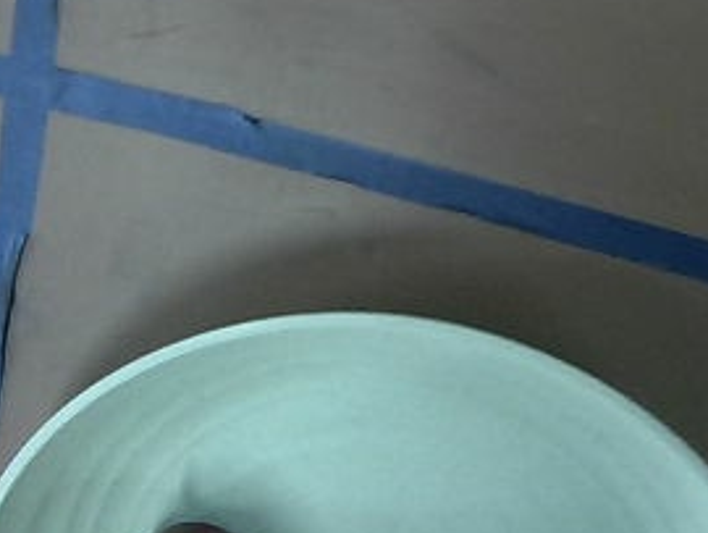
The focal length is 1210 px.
1. Say which is nearer to the lens: pixel (436, 1) or pixel (64, 269).
Pixel (436, 1).
2. What's the distance to pixel (124, 389) from the camera position (inches)?
11.0 inches.
3. Say the depth of pixel (601, 298). Report lengths in inches.
10.9 inches.
4. Let me know the depth of pixel (381, 185). Report lengths in inches.
10.8 inches.
5. Estimate how far from the lens pixel (531, 35) is. Report lengths in inches.
10.0 inches.
6. I'm wondering how far pixel (601, 298) is from pixel (436, 1). Report lengths in inches.
3.1 inches.
7. What's the depth of pixel (654, 298) in this frame (inches)?
10.8 inches.
